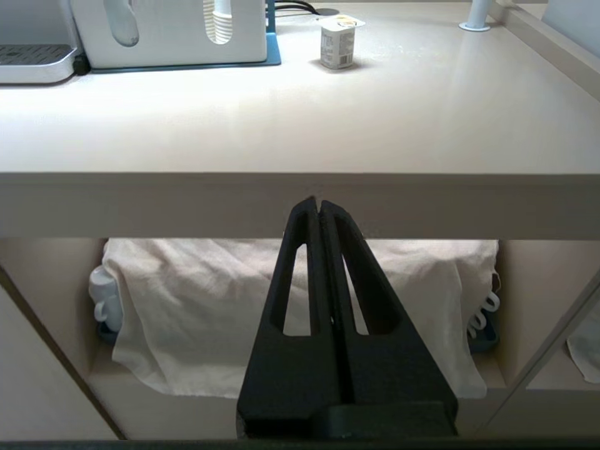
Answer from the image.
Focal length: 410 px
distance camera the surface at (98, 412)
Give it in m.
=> 0.805 m
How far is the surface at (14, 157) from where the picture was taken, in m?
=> 0.438 m
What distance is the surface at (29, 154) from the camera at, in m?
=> 0.443 m
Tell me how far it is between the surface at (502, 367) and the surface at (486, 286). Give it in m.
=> 0.178 m
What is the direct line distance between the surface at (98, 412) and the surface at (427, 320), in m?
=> 0.679 m
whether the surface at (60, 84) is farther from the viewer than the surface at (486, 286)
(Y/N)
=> N
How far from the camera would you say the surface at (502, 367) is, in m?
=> 0.791 m
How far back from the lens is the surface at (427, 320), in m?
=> 0.737 m
